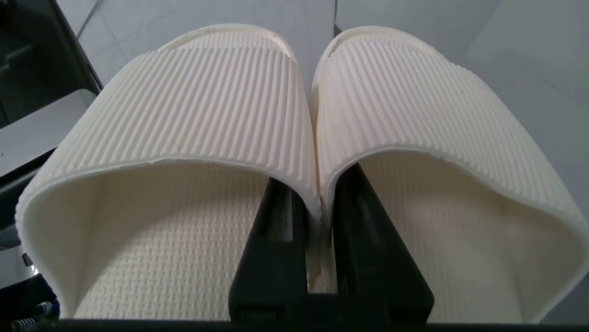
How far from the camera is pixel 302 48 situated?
2.156 feet

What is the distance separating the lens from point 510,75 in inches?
16.38

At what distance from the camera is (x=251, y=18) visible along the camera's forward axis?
2.302ft

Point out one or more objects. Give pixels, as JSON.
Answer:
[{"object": "white slippers", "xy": [221, 111]}]

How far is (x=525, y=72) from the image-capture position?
1.351ft

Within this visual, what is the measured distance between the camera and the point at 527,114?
399 mm

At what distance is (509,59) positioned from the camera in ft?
1.378

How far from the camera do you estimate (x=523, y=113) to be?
0.401 meters
